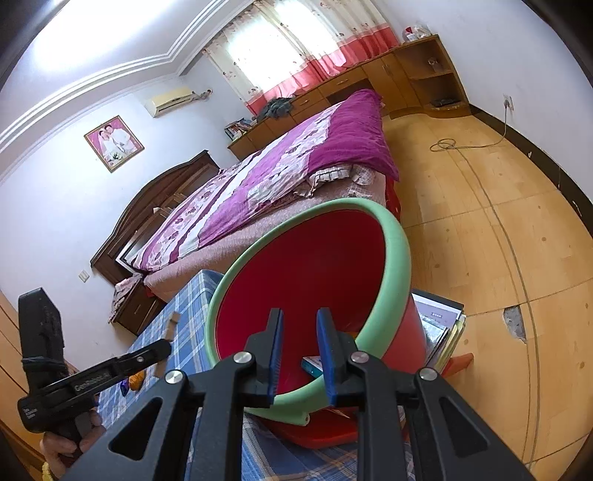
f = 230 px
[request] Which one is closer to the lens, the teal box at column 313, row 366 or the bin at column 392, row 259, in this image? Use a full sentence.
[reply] Looking at the teal box at column 313, row 366 and the bin at column 392, row 259, the camera sits closer to the bin.
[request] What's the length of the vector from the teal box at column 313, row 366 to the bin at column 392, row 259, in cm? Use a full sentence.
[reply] The teal box at column 313, row 366 and the bin at column 392, row 259 are 25.5 cm apart.
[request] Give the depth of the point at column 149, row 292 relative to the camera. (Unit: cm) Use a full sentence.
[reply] From where the picture was taken, the point at column 149, row 292 is about 159.9 cm away.
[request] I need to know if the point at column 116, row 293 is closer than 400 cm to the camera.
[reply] Yes
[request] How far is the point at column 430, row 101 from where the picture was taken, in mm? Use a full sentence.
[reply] The depth of the point at column 430, row 101 is 1631 mm.
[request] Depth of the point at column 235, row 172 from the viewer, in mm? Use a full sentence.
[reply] The point at column 235, row 172 has a depth from the camera of 2193 mm.
